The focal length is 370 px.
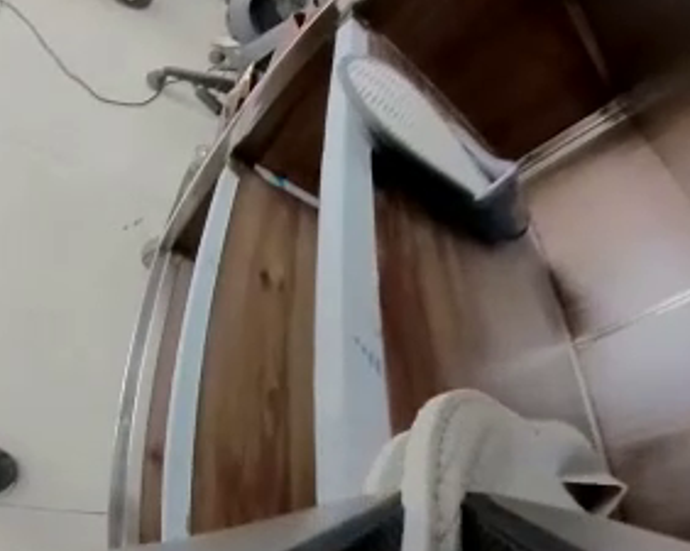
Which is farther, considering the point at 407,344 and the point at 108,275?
the point at 108,275

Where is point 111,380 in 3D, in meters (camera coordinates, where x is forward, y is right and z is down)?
(0.756, -0.513, 0.212)

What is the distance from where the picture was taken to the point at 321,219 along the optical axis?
0.778 ft

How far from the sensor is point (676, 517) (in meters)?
0.259

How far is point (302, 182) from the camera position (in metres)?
0.676

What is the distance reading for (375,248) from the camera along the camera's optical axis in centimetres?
23.3

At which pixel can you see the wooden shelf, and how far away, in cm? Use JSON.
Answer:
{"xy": [463, 304], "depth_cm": 28.3}

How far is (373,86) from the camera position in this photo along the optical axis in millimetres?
253

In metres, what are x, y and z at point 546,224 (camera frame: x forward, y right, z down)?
(0.556, 0.333, -0.093)

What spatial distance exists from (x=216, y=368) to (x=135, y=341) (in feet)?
1.118

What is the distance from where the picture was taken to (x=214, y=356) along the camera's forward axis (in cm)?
45.0

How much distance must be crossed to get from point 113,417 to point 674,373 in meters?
0.990

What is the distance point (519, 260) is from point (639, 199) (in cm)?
23.2

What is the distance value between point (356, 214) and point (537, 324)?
0.901 feet

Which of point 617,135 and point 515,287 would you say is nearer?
point 515,287

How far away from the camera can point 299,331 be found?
551 millimetres

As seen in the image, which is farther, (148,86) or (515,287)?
(148,86)

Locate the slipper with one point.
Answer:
(448, 451)

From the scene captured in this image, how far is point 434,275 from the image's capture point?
27.1cm
